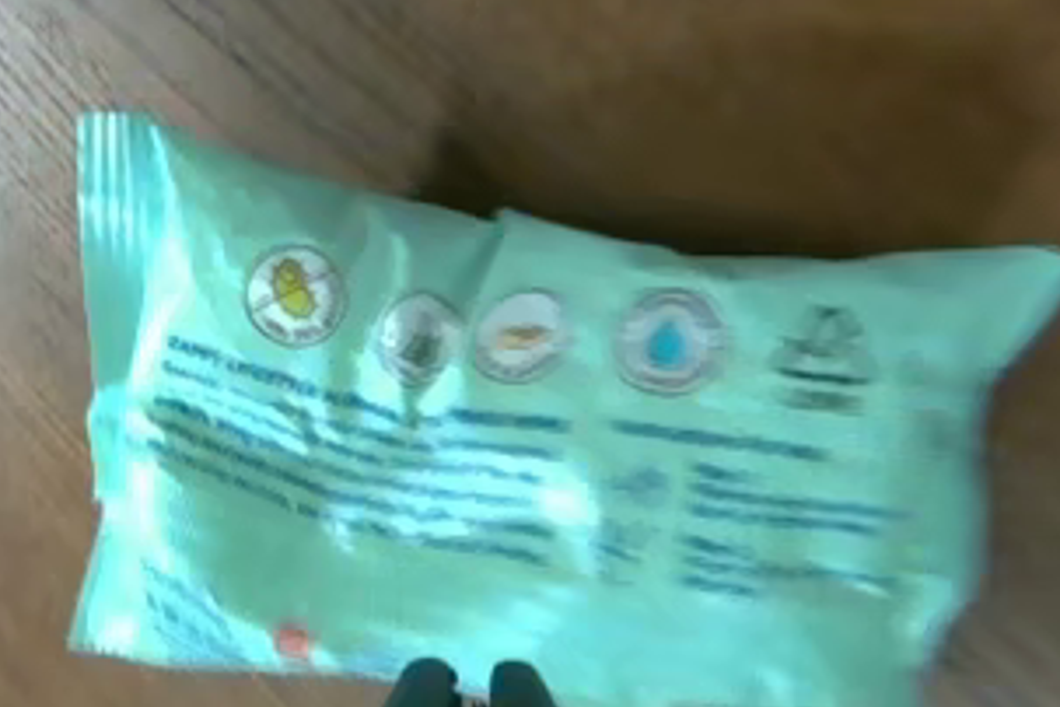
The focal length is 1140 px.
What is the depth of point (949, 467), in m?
0.134
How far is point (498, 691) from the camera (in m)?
0.085
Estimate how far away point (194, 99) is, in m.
0.184
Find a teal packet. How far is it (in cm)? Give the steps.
Pixel: (488, 442)
Edge pixels: (94, 442), (976, 572)
Span in pixels = sqrt((976 - 94)^2 + (572 - 442)^2) = 892 px
Actual span: about 11.4 cm
Distance = focal length * actual span / span in pixels = 1140 * 11.4 / 892 = 14.6 cm
